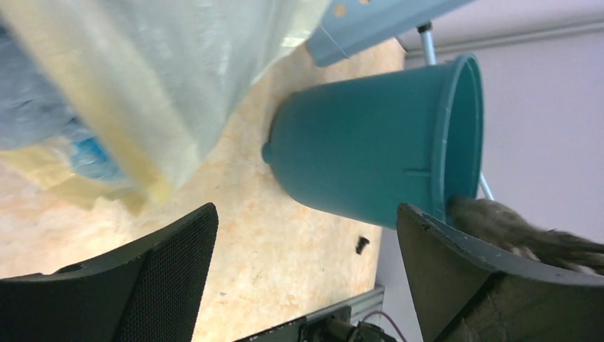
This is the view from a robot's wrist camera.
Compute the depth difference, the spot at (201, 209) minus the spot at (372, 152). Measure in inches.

-8.5 in

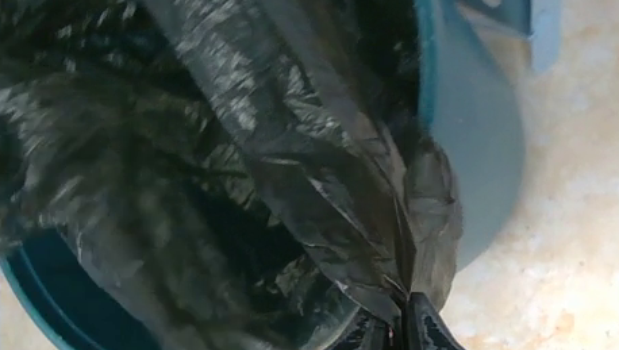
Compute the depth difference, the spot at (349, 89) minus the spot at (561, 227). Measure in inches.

-10.0 in

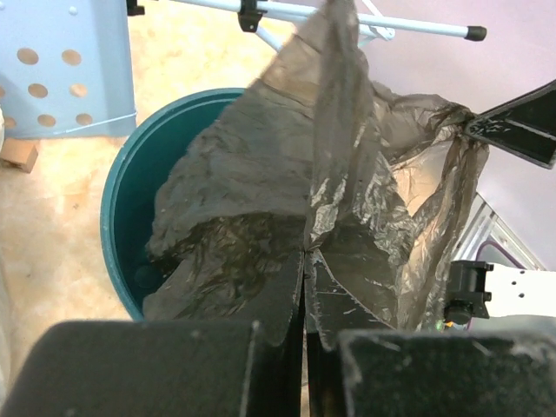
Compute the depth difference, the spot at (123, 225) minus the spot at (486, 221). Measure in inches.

-19.8 in

